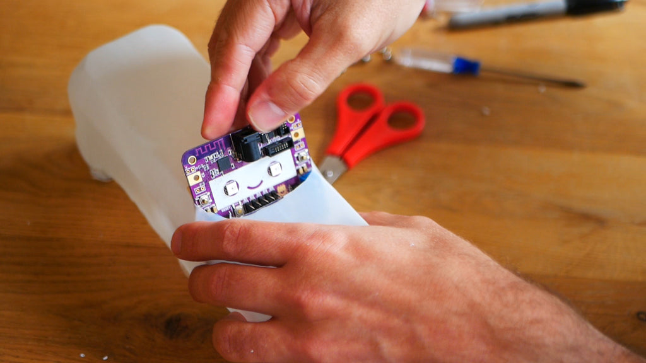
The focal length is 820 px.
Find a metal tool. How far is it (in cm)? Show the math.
Position in the image: (463, 65)
Edge pixels: (384, 53), (584, 84)
Apparent span = √((584 - 384)² + (84 - 53)²) = 202 px
Physical span ≈ 14.1 cm
Depth = focal length × physical span / apparent span = 820 × 14.1 / 202 = 57.2 cm
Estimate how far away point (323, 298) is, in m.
0.39
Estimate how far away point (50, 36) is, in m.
0.58
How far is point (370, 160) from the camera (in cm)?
52.0
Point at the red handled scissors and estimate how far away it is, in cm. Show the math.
Position in the image: (366, 130)
Edge pixels: (320, 167), (406, 101)
Apparent span = √((406 - 320)² + (167 - 101)²) = 108 px
Physical span ≈ 7.0 cm
Depth = focal length × physical span / apparent span = 820 × 7.0 / 108 = 53.1 cm
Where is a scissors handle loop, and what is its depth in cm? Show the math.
Position in the image: (385, 132)
Edge pixels: (344, 160), (421, 109)
Apparent span = √((421 - 344)² + (160 - 109)²) = 92 px
Physical span ≈ 5.9 cm
Depth = focal length × physical span / apparent span = 820 × 5.9 / 92 = 52.6 cm
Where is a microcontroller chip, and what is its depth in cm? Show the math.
Position in the image: (247, 169)
Edge pixels: (190, 188), (306, 149)
Apparent span = √((306 - 190)² + (188 - 149)²) = 122 px
Physical span ≈ 6.4 cm
Depth = focal length × physical span / apparent span = 820 × 6.4 / 122 = 43.0 cm
